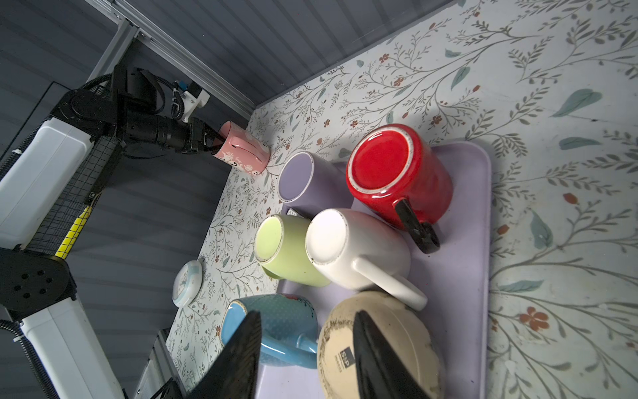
Estimate how far from the lens point column 289, row 153 is.
=> ~51.6 centimeters.
What depth does the camera see point column 373, row 76 at?
=> ~40.6 centimeters.
camera to point column 208, row 290 distance pls
=> ~54.5 centimeters.
For this image, determine the depth of point column 525, row 306.
=> ~17.9 centimeters.
Is point column 334, row 37 out past 90 centimeters from the camera? Yes or no?
=> No.
Which is closest to the camera between point column 424, row 31 and point column 46, row 24?
=> Point column 424, row 31.
